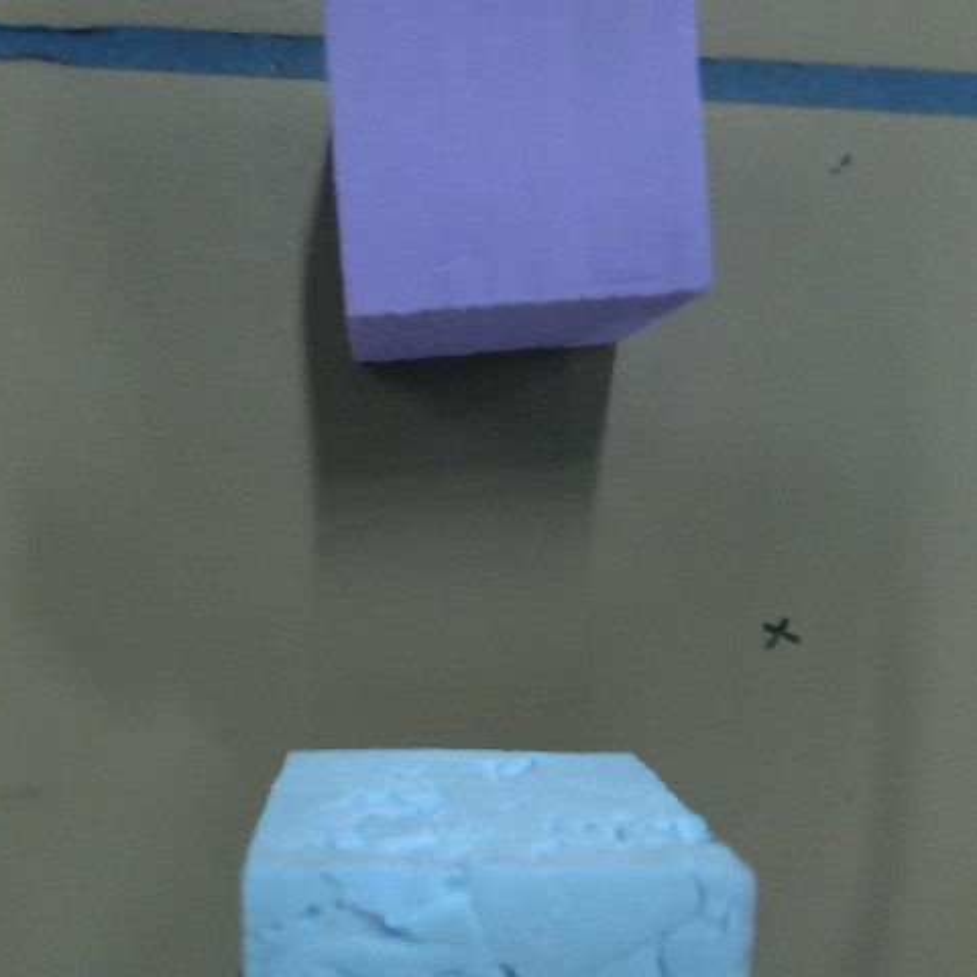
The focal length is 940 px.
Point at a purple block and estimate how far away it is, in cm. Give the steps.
Location: (518, 161)
Endpoints: (336, 182), (706, 155)
Size in the image = sqrt((706 - 336)^2 + (182 - 155)^2) = 371 px
Real size ≈ 5.9 cm
Depth = focal length * real size / size in the image = 940 * 5.9 / 371 = 14.9 cm
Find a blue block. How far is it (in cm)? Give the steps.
Location: (497, 866)
Endpoints: (247, 863), (741, 863)
Size in the image = 741 - 247 = 494 px
Real size ≈ 5.9 cm
Depth = focal length * real size / size in the image = 940 * 5.9 / 494 = 11.2 cm
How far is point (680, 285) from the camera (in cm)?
15.1
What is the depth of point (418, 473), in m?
0.212
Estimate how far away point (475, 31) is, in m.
0.150
